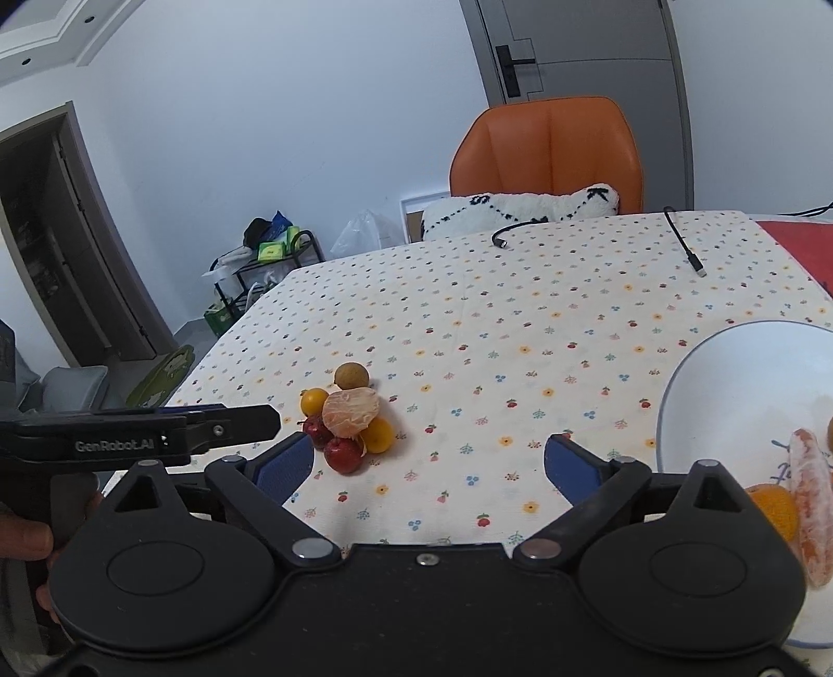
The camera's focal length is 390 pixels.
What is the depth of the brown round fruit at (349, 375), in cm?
31.0
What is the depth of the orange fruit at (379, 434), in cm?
25.2
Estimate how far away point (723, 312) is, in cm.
25.8
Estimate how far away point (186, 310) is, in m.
2.446
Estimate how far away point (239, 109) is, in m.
1.553
